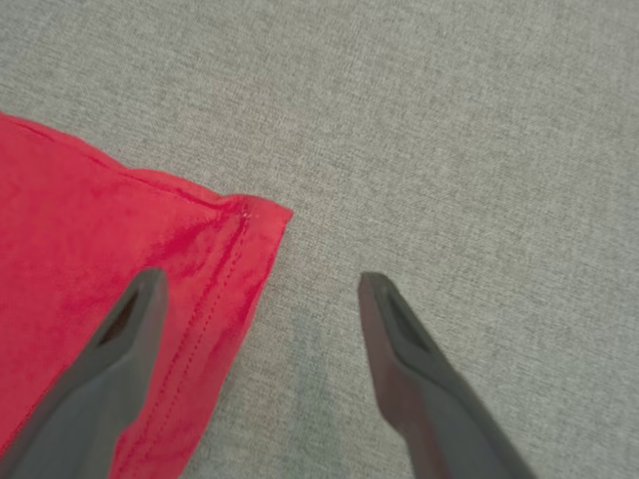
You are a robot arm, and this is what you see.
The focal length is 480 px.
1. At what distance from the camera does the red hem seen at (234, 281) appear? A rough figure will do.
about 159 millimeters
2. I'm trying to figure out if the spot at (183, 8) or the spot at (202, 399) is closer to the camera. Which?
the spot at (202, 399)
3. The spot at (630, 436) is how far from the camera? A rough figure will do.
about 191 millimeters
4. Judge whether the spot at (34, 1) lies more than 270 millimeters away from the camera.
nope
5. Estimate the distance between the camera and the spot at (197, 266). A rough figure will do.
about 156 millimeters
